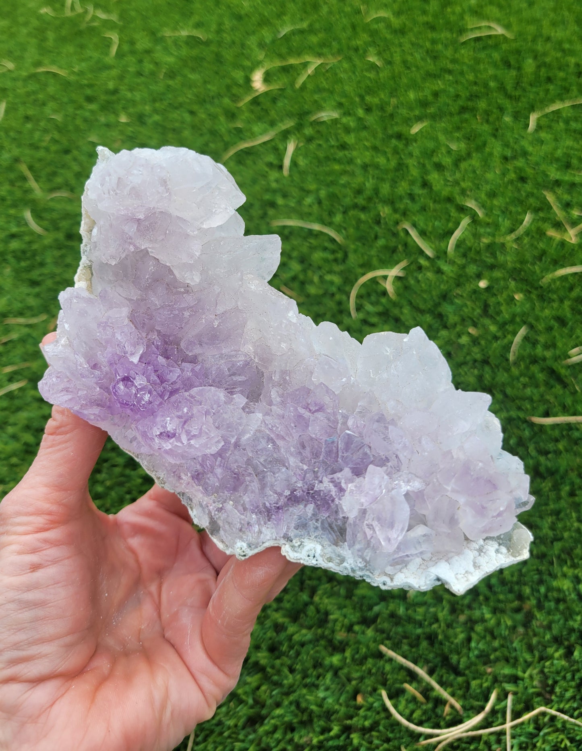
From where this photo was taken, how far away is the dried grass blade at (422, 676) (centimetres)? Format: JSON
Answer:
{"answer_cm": 55.1}
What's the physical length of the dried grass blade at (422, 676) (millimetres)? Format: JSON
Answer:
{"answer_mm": 60}
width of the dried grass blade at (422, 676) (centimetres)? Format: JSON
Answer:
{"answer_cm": 0.3}
